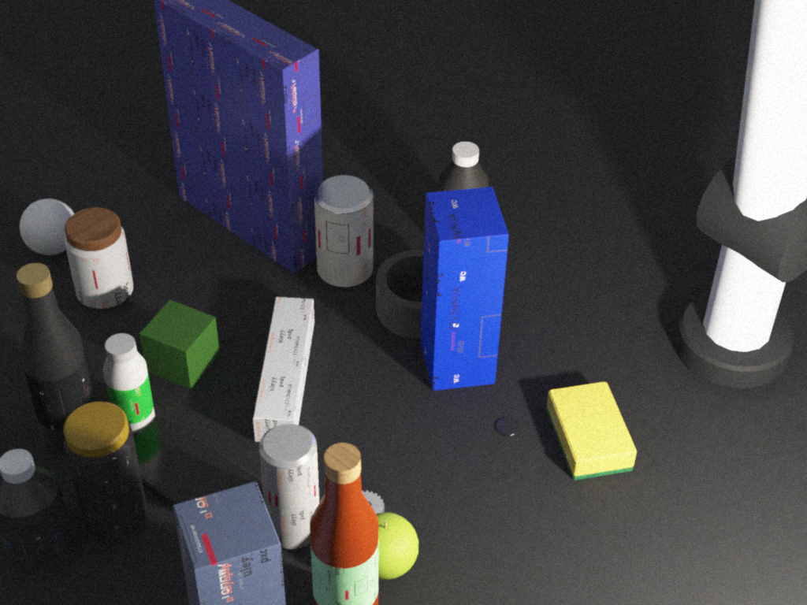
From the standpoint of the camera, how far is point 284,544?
132.7 centimetres

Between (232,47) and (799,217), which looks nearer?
(799,217)

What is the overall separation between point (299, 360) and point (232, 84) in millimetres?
311

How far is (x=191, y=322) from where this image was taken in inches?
57.97

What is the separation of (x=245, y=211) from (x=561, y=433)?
0.471m

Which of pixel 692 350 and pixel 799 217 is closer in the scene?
pixel 799 217

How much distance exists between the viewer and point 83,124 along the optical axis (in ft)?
5.952

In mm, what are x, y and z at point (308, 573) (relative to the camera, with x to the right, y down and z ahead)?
(-92, 261, 1316)

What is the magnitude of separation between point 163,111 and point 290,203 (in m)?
0.386

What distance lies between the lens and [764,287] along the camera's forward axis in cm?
142.1

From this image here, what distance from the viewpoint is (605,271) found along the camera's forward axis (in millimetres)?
1627

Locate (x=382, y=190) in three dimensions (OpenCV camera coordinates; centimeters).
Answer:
(-2.6, -14.2, 172.7)

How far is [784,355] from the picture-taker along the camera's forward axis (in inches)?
58.53

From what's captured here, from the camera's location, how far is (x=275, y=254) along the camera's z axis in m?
1.622

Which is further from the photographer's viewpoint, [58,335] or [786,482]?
[786,482]

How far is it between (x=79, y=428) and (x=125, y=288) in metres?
0.334

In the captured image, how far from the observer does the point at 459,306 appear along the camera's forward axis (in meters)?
1.400
